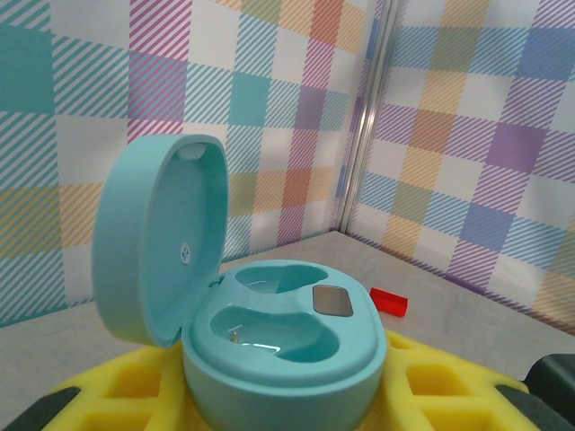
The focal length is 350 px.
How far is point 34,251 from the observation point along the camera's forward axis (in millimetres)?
446

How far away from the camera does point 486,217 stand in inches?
30.07

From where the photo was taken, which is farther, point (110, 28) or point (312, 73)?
point (312, 73)

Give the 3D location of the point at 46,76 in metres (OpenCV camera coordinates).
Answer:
(-0.269, -0.160, 0.398)

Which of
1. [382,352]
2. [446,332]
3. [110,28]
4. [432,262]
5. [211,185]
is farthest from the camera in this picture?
[432,262]

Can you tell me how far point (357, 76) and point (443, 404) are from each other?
2.886 feet

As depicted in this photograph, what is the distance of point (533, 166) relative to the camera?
69.5 cm

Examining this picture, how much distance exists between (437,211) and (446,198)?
0.122 feet

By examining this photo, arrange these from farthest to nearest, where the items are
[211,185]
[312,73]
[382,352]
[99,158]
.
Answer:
[312,73] → [99,158] → [211,185] → [382,352]

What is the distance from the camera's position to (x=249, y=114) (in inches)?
25.04

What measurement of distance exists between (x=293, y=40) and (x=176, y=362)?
687 mm

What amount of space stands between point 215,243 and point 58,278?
48.3cm

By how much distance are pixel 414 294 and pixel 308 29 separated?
548mm

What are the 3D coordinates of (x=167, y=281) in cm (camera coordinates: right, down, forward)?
(-2.5, 1.4, 7.6)

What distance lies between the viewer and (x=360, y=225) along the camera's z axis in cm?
97.4

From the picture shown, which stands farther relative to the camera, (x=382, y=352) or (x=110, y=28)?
(x=110, y=28)

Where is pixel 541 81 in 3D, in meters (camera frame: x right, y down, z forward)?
(0.496, -0.260, 0.669)

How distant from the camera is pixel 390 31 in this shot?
828 millimetres

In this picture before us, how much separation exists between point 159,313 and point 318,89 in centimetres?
75.0

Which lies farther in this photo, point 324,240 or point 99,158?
point 324,240

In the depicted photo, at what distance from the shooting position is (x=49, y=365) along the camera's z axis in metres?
0.382

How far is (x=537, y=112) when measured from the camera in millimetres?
679

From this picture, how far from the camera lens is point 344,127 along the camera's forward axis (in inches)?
34.37
